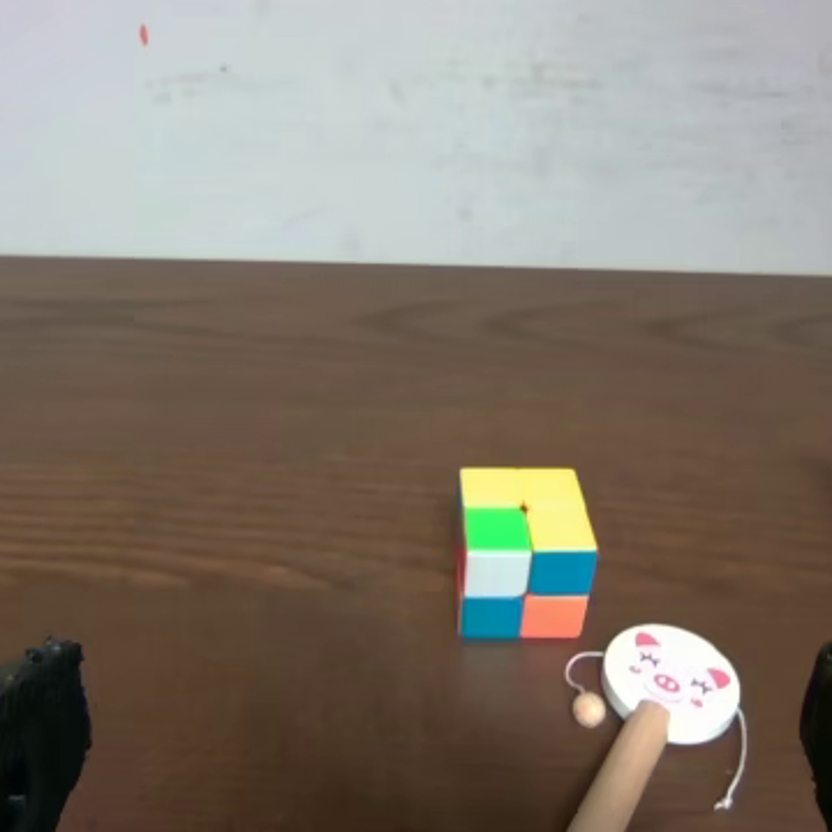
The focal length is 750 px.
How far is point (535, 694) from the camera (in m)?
0.286
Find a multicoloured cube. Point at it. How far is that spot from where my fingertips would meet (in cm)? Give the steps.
Where the fingertips would meet: at (430, 683), depth ≈ 9.5 cm
Multicoloured cube: at (530, 555), depth ≈ 27.9 cm
Ahead = object depth − fingertip depth = 27.9 − 9.5 = 18.4 cm
Right of the fingertips ≈ 3.5 cm
Down from the fingertips ≈ 1.8 cm
Total distance = √(ahead² + right² + down²) = √(18.4² + 3.5² + 1.8²) = 18.8 cm
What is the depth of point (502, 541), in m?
0.282
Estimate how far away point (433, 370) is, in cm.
48.1
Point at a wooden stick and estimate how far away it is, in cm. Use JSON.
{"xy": [618, 786], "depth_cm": 24.3}
